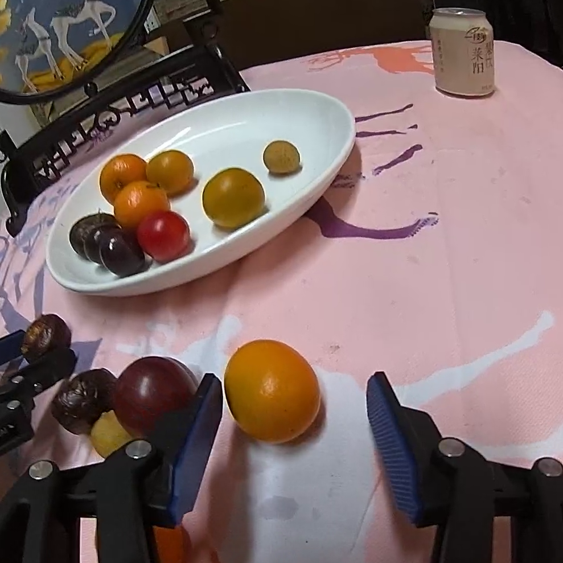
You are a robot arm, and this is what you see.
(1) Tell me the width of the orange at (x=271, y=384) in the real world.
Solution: The orange at (x=271, y=384): about 3.3 centimeters.
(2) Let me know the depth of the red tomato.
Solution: I'd estimate 19.2 centimeters.
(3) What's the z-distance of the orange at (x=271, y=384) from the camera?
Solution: That's 11.8 centimeters.
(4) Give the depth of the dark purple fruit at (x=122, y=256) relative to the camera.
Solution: It's 19.3 centimeters away.
